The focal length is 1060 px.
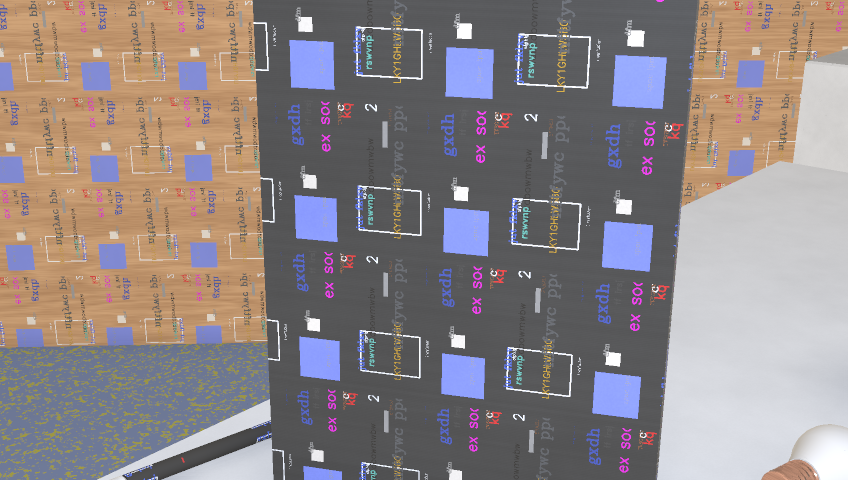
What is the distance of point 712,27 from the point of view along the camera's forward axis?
8.652 ft

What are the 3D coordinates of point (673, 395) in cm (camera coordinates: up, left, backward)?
(-7.9, -12.7, -54.0)

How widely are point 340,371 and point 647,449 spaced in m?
0.122

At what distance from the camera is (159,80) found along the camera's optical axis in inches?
102.04

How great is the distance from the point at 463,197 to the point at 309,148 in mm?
60

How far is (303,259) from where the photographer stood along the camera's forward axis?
1.341 ft

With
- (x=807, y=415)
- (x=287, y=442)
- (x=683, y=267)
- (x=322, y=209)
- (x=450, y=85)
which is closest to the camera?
(x=450, y=85)

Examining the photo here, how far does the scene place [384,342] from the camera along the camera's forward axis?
0.411 meters

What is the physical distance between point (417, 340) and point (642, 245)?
3.69 inches

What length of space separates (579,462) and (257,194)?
2.353 metres

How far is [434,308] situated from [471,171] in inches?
2.20

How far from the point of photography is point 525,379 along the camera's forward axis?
0.400 meters

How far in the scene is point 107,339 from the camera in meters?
2.799

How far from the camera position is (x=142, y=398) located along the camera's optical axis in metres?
2.520

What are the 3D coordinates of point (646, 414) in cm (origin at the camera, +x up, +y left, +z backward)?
(-6.4, -8.2, -39.2)

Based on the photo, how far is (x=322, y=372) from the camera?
1.386 ft

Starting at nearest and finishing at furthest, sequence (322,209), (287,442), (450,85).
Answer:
(450,85)
(322,209)
(287,442)

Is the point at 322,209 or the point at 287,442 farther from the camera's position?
the point at 287,442

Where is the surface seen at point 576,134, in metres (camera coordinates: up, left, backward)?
(0.036, -0.053, -0.366)

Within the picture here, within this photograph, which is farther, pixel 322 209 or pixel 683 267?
pixel 683 267

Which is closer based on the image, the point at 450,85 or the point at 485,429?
the point at 450,85

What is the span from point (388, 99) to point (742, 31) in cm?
244.9

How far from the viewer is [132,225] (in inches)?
106.47
